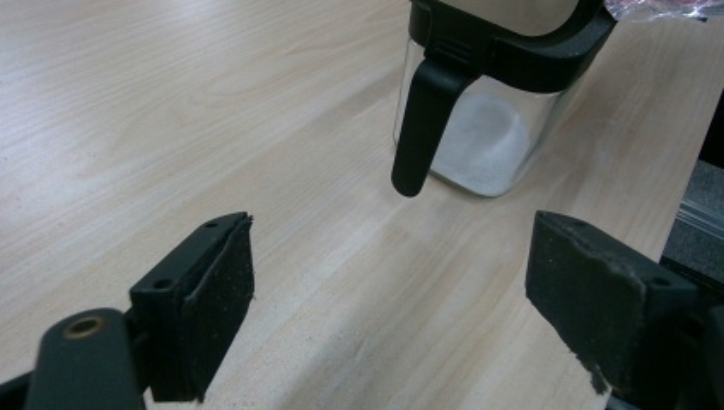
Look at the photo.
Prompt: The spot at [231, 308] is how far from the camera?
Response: 83 millimetres.

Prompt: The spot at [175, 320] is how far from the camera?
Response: 63 millimetres.

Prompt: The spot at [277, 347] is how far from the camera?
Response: 142 millimetres.

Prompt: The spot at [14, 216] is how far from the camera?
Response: 170 millimetres.

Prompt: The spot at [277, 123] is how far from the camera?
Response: 223 millimetres.

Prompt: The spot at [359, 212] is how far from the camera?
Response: 186 millimetres.

